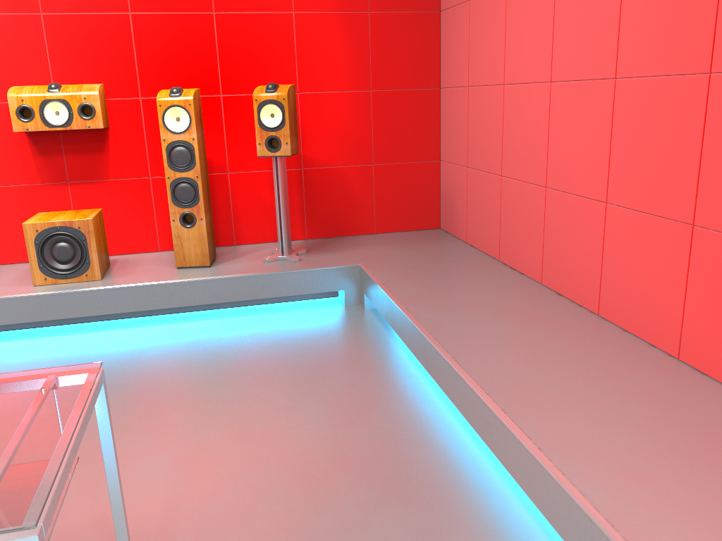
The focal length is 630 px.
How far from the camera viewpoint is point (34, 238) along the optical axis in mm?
3436

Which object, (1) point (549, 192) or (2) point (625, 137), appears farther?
(1) point (549, 192)

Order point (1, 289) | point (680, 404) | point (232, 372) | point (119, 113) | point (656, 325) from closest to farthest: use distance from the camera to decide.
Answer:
1. point (680, 404)
2. point (656, 325)
3. point (232, 372)
4. point (1, 289)
5. point (119, 113)

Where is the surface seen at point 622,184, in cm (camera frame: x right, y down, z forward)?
(105, -34, 251)

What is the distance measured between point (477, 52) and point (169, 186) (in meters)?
1.98

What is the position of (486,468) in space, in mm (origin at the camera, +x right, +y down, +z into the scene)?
(419, 665, 2095)

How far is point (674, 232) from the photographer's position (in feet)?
7.36

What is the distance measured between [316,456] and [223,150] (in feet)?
8.32

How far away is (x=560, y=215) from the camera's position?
2980 mm

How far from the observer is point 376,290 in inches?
133

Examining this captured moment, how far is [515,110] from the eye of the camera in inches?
131

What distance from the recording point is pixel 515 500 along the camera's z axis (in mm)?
1928

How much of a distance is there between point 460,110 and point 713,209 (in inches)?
87.5

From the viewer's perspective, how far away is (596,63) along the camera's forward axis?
8.51 ft

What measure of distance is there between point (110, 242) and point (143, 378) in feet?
5.13

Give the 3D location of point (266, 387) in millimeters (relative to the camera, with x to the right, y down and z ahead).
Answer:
(-413, 512, 2744)

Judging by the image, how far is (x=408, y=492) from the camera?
6.52 ft

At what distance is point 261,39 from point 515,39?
5.42 ft

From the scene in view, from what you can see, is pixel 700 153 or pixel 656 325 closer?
pixel 700 153

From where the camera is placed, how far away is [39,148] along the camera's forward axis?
3.88 meters

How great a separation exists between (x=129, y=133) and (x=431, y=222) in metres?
2.15

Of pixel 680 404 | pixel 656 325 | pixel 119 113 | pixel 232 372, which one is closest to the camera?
pixel 680 404

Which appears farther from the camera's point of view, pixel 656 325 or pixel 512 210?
pixel 512 210
